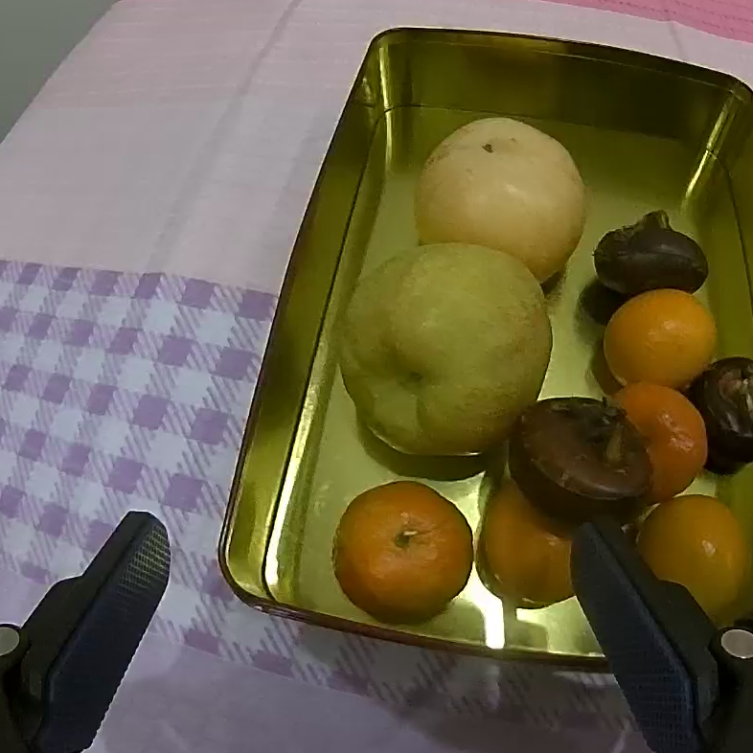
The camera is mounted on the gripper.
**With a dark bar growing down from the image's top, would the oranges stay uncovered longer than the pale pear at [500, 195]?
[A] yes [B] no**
[A]

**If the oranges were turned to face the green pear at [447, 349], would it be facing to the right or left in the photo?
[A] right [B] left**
[B]

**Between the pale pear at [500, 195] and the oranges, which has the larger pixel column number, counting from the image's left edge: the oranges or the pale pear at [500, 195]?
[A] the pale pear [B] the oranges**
[B]

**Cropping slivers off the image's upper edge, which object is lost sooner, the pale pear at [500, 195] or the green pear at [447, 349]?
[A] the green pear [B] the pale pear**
[B]

